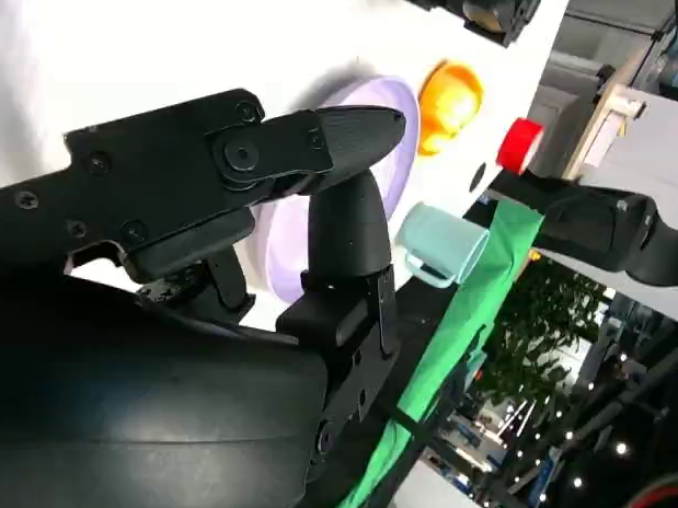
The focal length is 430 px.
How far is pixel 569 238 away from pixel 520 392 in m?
3.149

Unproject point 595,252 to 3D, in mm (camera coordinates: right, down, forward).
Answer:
(800, -5, 1337)

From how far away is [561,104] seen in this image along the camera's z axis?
6.320ft

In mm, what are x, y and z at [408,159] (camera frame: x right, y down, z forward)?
(65, -89, 406)

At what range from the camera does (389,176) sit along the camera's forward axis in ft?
1.357

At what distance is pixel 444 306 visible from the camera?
3.309 feet

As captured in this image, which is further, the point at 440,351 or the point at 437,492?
the point at 437,492

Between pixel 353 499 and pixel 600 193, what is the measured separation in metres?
1.196

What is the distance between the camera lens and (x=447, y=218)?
1.810ft

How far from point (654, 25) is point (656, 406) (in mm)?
3827

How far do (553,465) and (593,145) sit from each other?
388.2 cm

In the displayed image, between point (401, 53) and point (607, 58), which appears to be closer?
point (401, 53)

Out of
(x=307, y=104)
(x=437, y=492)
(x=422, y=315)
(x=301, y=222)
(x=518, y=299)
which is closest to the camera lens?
(x=307, y=104)

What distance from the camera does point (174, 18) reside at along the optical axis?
0.581 ft

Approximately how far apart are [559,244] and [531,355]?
292.2 cm

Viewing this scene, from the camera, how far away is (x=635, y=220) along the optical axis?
1307 millimetres

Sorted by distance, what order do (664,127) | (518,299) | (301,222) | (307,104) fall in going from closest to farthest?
(307,104)
(301,222)
(664,127)
(518,299)

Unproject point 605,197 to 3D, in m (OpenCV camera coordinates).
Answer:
(0.839, -0.178, 1.352)

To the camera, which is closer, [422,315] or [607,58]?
[422,315]

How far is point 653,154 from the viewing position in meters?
1.911

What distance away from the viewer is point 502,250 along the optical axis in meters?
1.103

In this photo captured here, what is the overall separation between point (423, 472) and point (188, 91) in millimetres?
2559

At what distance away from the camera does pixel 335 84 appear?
29.5 cm
